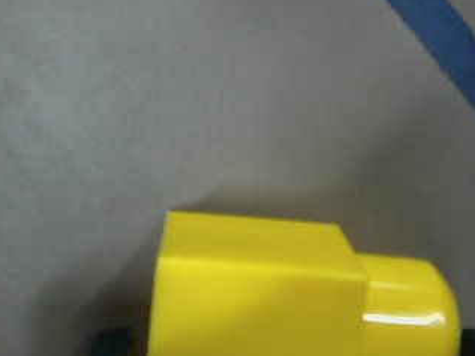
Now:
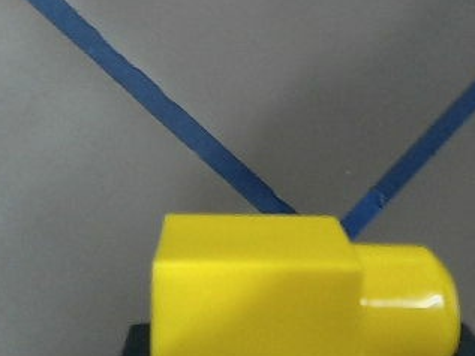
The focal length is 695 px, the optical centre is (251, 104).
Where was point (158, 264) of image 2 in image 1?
moved
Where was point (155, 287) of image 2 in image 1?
moved
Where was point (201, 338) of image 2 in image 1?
moved
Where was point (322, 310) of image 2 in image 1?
moved
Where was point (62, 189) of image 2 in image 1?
[254, 198]
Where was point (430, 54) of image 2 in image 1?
out of view
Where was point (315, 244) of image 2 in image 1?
moved
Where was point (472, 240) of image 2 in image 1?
out of view
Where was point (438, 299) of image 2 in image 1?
moved
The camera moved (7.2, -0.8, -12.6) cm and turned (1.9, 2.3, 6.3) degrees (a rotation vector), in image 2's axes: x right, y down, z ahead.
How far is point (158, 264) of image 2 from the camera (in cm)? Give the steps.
In image 1: it moved, so can't triangulate
Estimated depth ≈ 12.1 cm
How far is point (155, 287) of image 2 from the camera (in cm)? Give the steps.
In image 1: it moved, so can't triangulate
Estimated depth ≈ 12.2 cm
